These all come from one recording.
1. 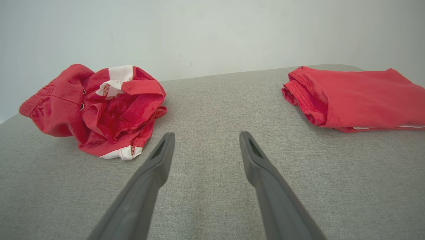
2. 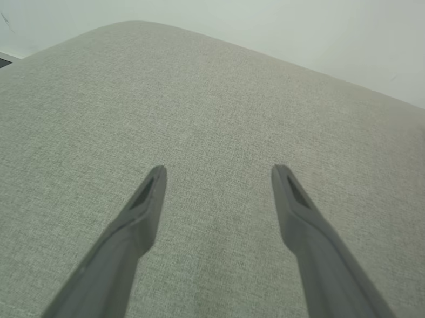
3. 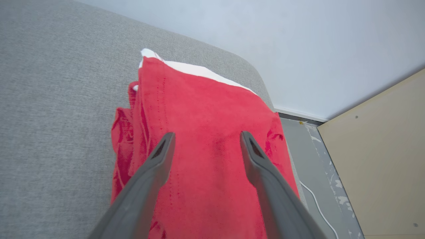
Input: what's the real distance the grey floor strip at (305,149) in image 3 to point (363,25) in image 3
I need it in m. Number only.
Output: 0.624
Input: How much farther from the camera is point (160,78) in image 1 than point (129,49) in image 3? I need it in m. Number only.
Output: 0.428
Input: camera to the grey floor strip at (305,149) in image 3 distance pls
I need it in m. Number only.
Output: 0.917
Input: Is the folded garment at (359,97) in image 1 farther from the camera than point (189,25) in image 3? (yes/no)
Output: no
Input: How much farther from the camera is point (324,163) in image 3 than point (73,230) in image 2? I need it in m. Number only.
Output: 0.754
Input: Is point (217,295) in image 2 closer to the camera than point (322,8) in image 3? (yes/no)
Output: yes
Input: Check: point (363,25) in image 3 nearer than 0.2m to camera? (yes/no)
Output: no
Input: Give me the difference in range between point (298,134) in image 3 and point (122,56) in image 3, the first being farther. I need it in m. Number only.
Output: 0.729
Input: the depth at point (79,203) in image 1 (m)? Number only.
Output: 0.192
